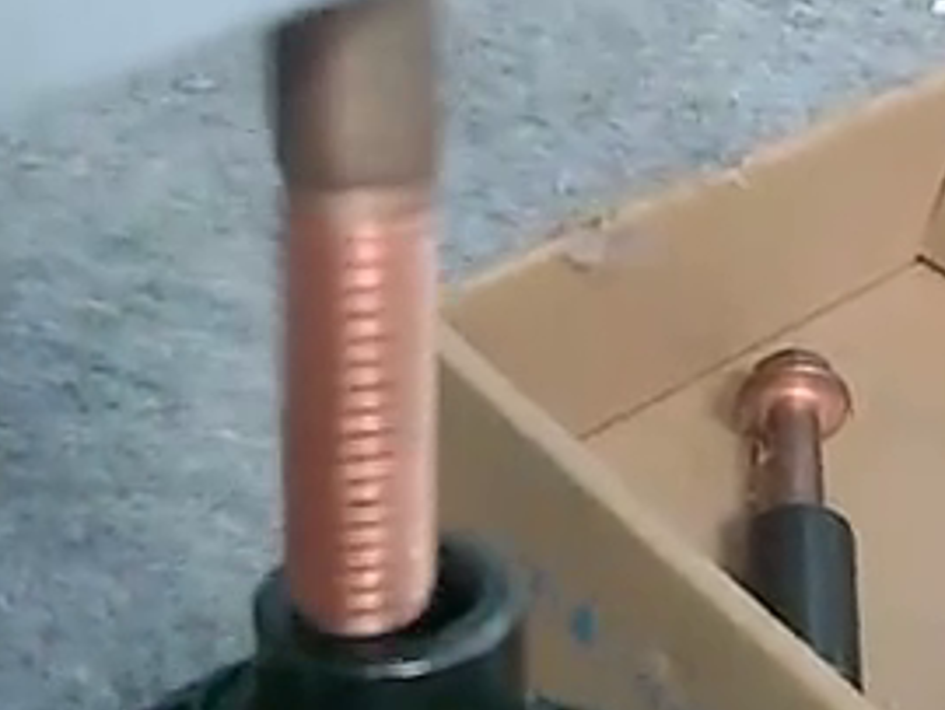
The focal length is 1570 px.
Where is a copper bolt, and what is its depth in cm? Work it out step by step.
Pixel: (796, 400)
Opposite edges: (740, 426), (841, 426)
Span in the image = 841 − 740 = 101 px
Physical span ≈ 1.8 cm
Depth = focal length × physical span ÷ span in the image = 1570 × 1.8 ÷ 101 = 28.0 cm
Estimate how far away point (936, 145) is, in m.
0.315
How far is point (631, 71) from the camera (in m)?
0.392
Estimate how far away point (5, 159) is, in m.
0.332
